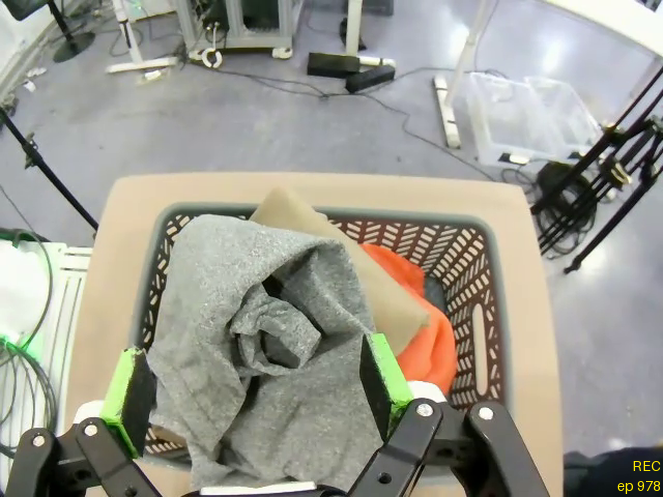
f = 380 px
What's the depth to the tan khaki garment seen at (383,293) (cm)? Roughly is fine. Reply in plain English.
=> The camera is separated from the tan khaki garment seen at (383,293) by 26 cm.
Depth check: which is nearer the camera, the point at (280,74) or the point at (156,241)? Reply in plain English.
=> Out of the point at (280,74) and the point at (156,241), closest to the camera is the point at (156,241).
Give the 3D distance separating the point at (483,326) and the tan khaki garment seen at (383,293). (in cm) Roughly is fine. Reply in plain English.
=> The actual distance between the point at (483,326) and the tan khaki garment seen at (383,293) is close to 12 cm.
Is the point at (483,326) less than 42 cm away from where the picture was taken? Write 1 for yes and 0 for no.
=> 1
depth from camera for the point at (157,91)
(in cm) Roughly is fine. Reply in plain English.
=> Seen from the camera, the point at (157,91) lies at a depth of 174 cm.
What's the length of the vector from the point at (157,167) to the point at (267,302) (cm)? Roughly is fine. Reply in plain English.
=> The 3D distance between the point at (157,167) and the point at (267,302) comes to 158 cm.
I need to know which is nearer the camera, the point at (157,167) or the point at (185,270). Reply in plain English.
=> Of the point at (157,167) and the point at (185,270), the one in front from the camera's view is the point at (185,270).
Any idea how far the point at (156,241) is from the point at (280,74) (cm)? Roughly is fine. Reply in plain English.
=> The vector from the point at (156,241) to the point at (280,74) has a length of 177 cm.
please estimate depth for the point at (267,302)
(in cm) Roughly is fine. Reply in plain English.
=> The camera depth at the point at (267,302) is 20 cm.
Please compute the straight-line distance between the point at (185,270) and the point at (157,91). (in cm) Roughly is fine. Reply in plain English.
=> Taking depth into account, the point at (185,270) and the point at (157,91) are 193 cm apart.
